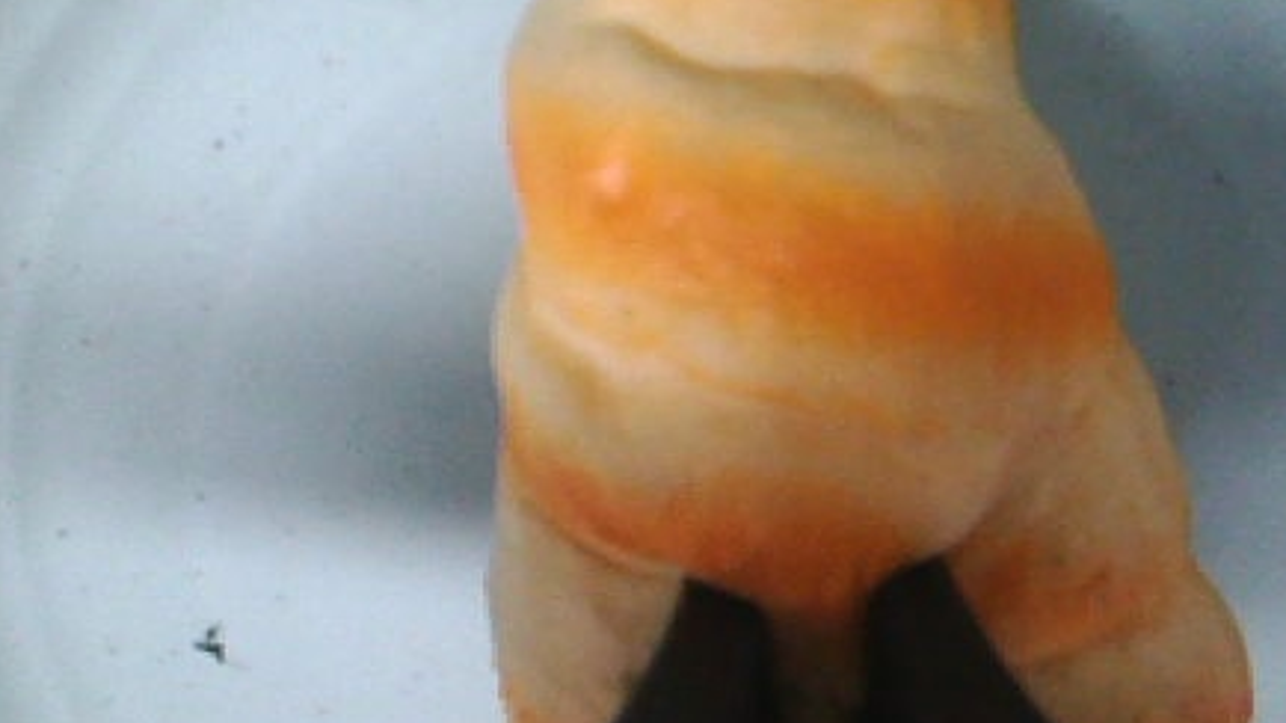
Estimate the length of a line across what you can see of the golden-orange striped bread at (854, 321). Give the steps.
Actual size ≈ 5.1 cm
Edges: (505, 441), (1096, 239)
Size in pixels = √((1096 - 505)² + (441 - 239)²) = 625 px
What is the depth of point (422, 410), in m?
0.14
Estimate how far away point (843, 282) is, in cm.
10.6
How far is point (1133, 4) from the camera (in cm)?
14.4
